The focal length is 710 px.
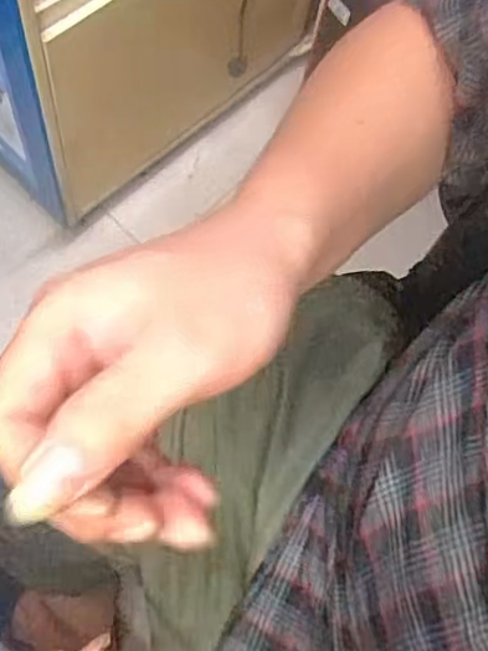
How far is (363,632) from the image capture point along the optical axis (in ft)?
1.310

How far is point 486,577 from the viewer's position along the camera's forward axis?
326mm

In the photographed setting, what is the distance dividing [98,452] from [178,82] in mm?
1038

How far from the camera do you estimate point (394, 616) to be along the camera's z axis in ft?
1.218

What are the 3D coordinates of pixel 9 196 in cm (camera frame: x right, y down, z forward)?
(-43.1, -23.8, 123.7)

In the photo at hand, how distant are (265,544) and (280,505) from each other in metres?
0.026

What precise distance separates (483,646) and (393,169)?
8.20 inches

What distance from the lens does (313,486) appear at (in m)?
0.492

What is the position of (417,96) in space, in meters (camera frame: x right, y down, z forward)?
(0.088, -0.119, 0.357)

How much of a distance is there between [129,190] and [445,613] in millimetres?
1035

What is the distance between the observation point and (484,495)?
0.334 m

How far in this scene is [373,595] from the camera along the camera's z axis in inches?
15.21

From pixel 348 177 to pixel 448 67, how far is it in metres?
0.100

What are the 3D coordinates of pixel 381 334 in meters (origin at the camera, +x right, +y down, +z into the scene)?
(0.097, 0.002, 0.526)

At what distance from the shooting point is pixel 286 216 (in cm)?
27.7

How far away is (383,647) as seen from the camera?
381mm

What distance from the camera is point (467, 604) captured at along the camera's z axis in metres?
0.332
